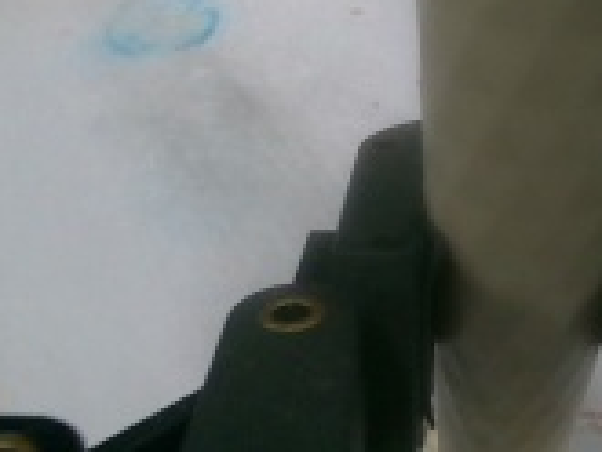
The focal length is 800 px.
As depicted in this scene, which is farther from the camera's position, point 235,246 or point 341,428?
point 235,246

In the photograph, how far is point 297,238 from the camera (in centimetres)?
28.3

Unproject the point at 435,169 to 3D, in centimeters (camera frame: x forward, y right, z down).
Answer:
(8.1, 1.4, -0.6)

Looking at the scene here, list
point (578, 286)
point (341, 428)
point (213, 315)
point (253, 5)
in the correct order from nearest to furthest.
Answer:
point (341, 428)
point (578, 286)
point (213, 315)
point (253, 5)

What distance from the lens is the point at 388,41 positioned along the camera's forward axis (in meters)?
0.338

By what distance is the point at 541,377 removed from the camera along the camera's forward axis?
9.6cm

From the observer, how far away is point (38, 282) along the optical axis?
28.8 centimetres

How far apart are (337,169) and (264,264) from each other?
4.7 centimetres

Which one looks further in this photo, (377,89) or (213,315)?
(377,89)

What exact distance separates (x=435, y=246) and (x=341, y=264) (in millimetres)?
15

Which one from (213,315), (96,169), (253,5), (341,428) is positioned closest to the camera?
(341,428)

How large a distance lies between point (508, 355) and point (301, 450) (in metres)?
0.043

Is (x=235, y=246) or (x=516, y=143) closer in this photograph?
(x=516, y=143)

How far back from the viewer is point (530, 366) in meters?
0.094

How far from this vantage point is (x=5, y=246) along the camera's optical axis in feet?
0.982

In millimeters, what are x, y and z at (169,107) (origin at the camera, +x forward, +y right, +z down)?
(330, -50, -48)

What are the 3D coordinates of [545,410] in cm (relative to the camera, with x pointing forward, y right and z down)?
(10.6, 3.3, 2.5)

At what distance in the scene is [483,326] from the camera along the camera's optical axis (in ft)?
0.299

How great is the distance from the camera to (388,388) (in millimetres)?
81

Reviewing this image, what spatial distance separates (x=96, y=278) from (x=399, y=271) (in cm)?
22.2

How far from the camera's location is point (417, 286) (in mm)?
79

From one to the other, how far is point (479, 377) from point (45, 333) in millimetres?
204
